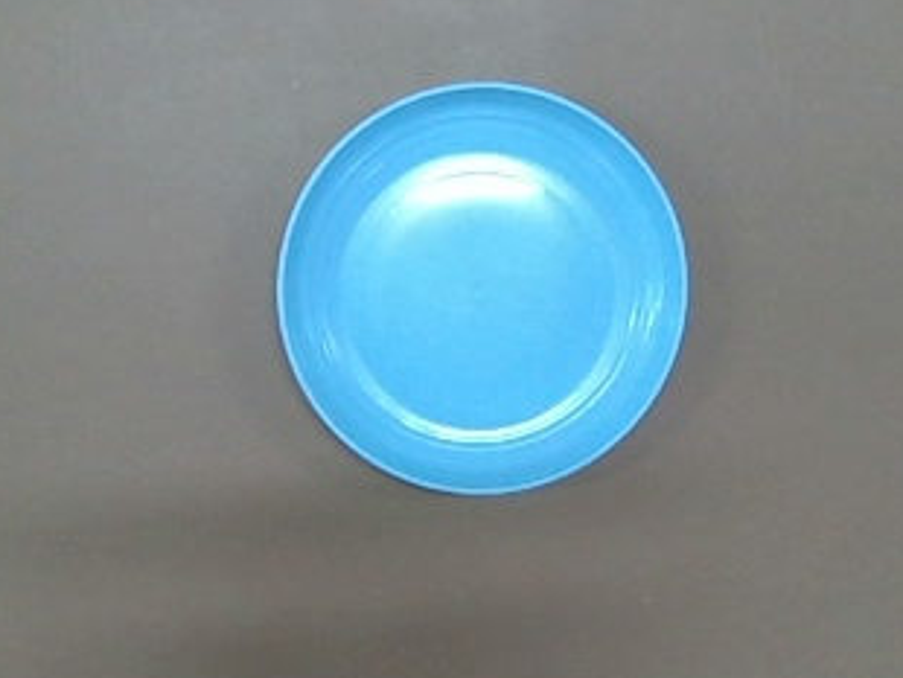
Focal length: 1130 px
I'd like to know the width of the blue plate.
About 19.8 cm.
